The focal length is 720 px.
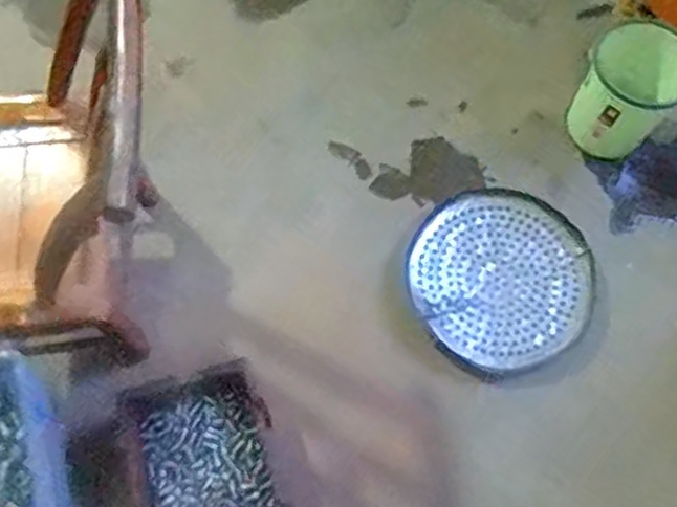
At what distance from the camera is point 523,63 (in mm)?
1720

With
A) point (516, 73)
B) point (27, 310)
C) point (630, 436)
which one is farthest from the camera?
point (516, 73)

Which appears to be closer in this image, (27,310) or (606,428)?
(27,310)

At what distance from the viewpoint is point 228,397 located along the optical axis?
1.283 meters

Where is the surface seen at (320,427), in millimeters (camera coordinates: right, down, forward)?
(-37, 356, 1463)

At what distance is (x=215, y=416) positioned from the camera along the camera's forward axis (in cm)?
127.7

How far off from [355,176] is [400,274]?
0.254 meters

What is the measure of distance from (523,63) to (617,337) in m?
0.694

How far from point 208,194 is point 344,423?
58.1 cm

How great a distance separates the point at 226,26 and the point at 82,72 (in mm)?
681

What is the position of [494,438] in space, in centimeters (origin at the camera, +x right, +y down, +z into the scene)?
(31.0, 36.8, 142.6)

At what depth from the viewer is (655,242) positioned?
152.9 centimetres

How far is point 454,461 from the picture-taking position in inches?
56.05

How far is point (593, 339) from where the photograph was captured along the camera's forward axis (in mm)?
1451

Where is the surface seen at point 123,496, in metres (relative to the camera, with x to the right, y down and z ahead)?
(-0.377, 0.424, 1.253)

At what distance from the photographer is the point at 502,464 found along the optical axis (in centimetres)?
141.0

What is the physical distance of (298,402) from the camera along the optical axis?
1.472m

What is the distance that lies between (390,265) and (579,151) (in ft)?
1.659

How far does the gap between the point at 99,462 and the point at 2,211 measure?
47.2 centimetres

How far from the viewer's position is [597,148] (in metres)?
1.555

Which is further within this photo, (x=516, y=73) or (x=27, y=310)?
(x=516, y=73)

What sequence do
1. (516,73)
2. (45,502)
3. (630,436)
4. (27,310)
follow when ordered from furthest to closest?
(516,73), (630,436), (27,310), (45,502)

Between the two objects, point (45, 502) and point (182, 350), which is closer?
point (45, 502)
